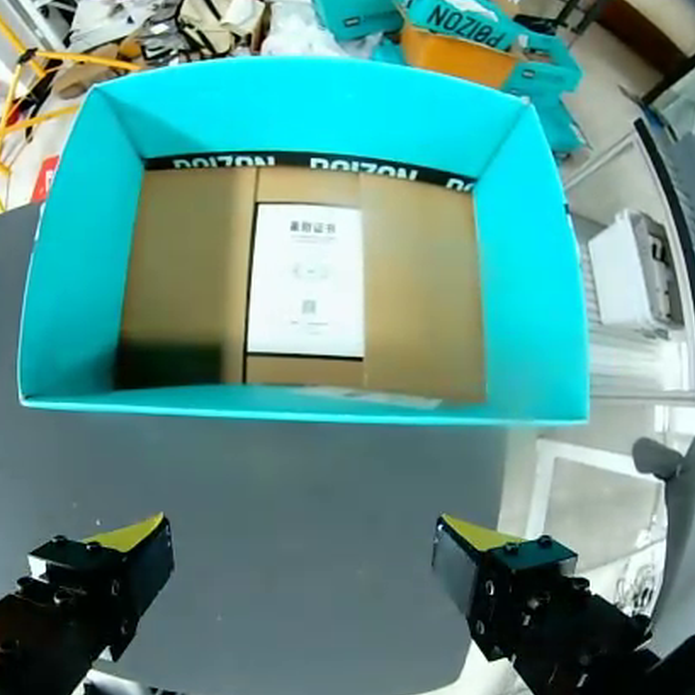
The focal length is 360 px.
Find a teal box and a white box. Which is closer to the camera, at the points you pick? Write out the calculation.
Teal box: at (152, 118), depth ≈ 24.7 cm
White box: at (306, 305), depth ≈ 34.6 cm
Depths: 24.7 < 34.6
Closer to the camera: teal box
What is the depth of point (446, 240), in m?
0.342
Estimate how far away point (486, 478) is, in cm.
35.6
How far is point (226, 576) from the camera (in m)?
0.352
